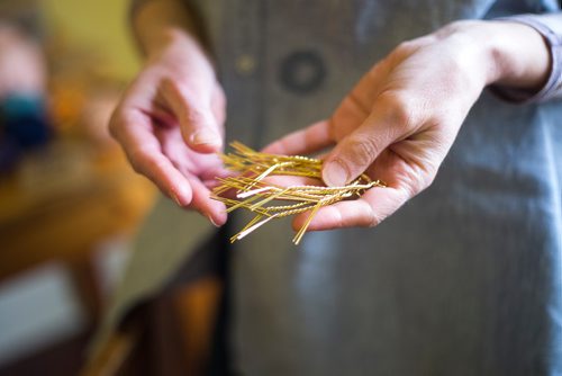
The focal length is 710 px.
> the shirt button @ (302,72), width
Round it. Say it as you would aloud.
three centimetres
